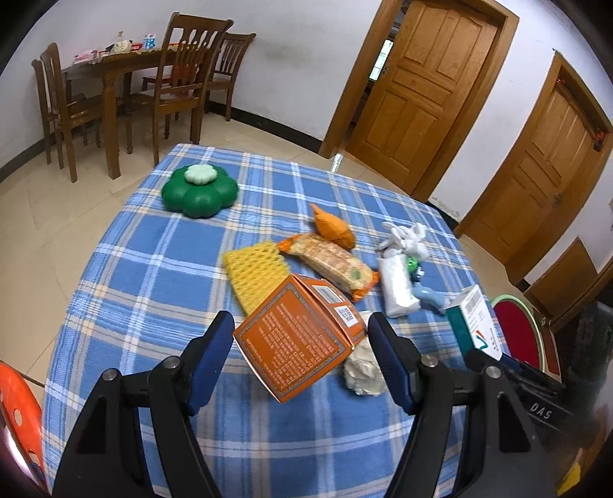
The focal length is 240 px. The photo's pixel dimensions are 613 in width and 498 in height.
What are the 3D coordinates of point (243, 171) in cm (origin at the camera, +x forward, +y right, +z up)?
(33.7, -9.2, 12.5)

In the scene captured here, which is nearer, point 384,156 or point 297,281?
point 297,281

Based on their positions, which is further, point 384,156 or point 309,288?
point 384,156

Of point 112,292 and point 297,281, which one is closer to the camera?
point 297,281

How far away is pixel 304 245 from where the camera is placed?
0.24 meters

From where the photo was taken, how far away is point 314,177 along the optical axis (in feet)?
1.27

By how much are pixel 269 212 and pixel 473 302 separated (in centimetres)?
24.8

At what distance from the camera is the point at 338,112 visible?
1605mm

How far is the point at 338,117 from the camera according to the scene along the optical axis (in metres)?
1.63

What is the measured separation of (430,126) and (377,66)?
79.6cm

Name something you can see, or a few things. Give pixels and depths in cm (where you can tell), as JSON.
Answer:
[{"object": "checked desk", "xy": [153, 276], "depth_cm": 18.1}, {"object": "orange carton", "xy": [297, 337], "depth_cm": 9.8}, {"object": "yellow foam net", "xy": [253, 272]}, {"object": "orange pouch", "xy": [333, 229], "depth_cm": 24.6}, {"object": "dark green flower-shaped dish", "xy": [199, 191], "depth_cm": 23.6}]

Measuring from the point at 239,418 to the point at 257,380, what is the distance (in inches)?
1.32

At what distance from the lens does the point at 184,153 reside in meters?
0.33

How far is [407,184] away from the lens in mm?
1892

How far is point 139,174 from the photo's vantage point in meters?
1.08

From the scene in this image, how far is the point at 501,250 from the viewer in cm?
174.1

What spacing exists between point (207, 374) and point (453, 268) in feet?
1.27

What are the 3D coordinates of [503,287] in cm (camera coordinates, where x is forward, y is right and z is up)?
(150.4, 176.2, -30.7)
